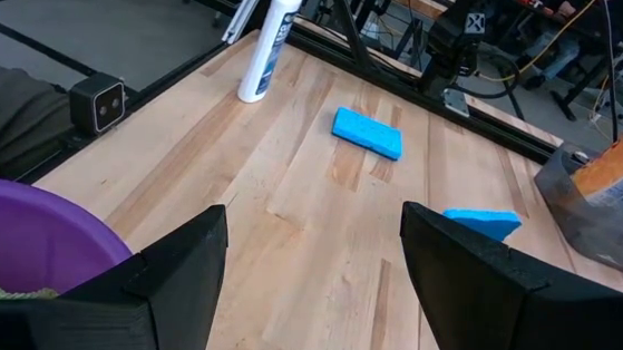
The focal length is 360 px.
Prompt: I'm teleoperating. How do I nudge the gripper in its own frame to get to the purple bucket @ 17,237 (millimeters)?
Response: 130 millimeters to the left, 31 millimeters down, 41 millimeters forward

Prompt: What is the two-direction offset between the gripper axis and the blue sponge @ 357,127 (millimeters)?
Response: 90 millimeters to the right, 82 millimeters down

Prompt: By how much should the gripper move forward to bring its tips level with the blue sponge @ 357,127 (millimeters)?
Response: around 416 millimeters

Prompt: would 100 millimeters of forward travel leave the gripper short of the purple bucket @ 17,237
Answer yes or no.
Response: no

